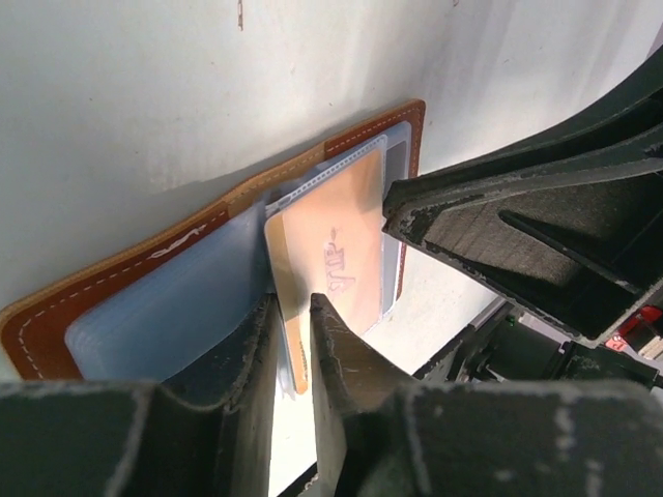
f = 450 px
(1) At what distance from the camera does pixel [277, 105] appear? Measure in metres. Number only.
Solution: 0.122
(2) Tell me how far into the scene pixel [145, 311] sits, measured from the camera. Measure in metres. Number only.
Solution: 0.103
(3) Tell me which of pixel [546, 84] and pixel [22, 191] sits nearer to the lens.
Solution: pixel [22, 191]
(4) how much behind pixel [142, 45] is pixel [482, 158]
Measure in metres. Number only.
Solution: 0.076
